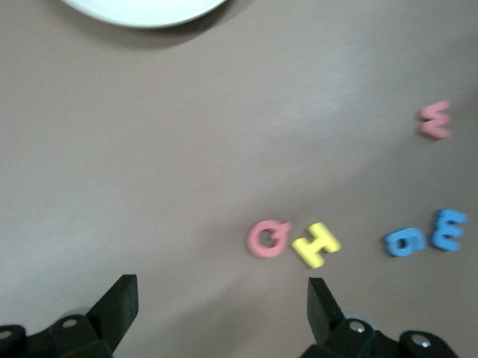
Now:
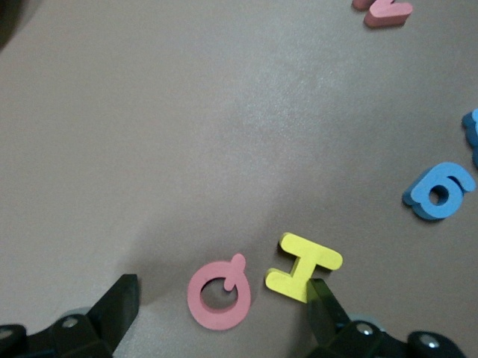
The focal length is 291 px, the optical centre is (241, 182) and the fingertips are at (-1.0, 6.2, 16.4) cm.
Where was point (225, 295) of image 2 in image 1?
[269, 241]
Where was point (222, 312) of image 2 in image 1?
[264, 248]
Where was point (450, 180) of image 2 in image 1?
[413, 239]
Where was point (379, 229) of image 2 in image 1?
[363, 246]
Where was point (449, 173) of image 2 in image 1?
[414, 235]
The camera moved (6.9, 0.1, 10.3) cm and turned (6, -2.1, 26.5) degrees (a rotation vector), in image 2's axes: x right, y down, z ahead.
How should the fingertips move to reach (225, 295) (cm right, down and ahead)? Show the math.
Match in image 1: (269, 241)
Lens distortion: small
With the camera's turn undone = (269, 241) rotated by (-6, 2.1, -26.5) degrees = (311, 251)
Parallax in x = 311 − 225 = 86 px
Pixels from centre = 311 − 241 = 70 px
Depth = (focal length × move right − pixels from centre × move ahead) ÷ parallax = (291 × 6.9 − 70 × 10.3) ÷ 86 = (2007.9 − 721) ÷ 86 = 1286.9 ÷ 86 = 15.0 cm
Right of the camera = (x − centre x) × depth ÷ focal length = (225 − 241) × 15.0 ÷ 291 = -0.8 cm
Down from the camera = (y − centre y) × depth ÷ focal length = (295 − 182) × 15.0 ÷ 291 = 5.8 cm
Offset = (right, down, depth) − fingertips = (-0.8, 5.8, 15.0) − (-1.0, 6.2, 16.4) = (0.2, -0.4, -1.4) cm
Would the fingertips close on that exact spot? yes
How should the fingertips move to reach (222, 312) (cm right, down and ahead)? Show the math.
Match in image 1: (264, 248)
Lens distortion: small
With the camera's turn undone = (264, 248) rotated by (-6, 2.1, -26.5) degrees = (310, 260)
Parallax in x = 310 − 222 = 88 px
Pixels from centre = 310 − 241 = 69 px
Depth = (focal length × move right − pixels from centre × move ahead) ÷ parallax = (291 × 6.9 − 69 × 10.3) ÷ 88 = (2007.9 − 710.7) ÷ 88 = 1297.2 ÷ 88 = 14.7 cm
Right of the camera = (x − centre x) × depth ÷ focal length = (222 − 241) × 14.7 ÷ 291 = -1.0 cm
Down from the camera = (y − centre y) × depth ÷ focal length = (312 − 182) × 14.7 ÷ 291 = 6.6 cm
Offset = (right, down, depth) − fingertips = (-1.0, 6.6, 14.7) − (-1.0, 6.2, 16.4) = (0.0, 0.4, -1.7) cm
Would the fingertips close on that exact spot? yes
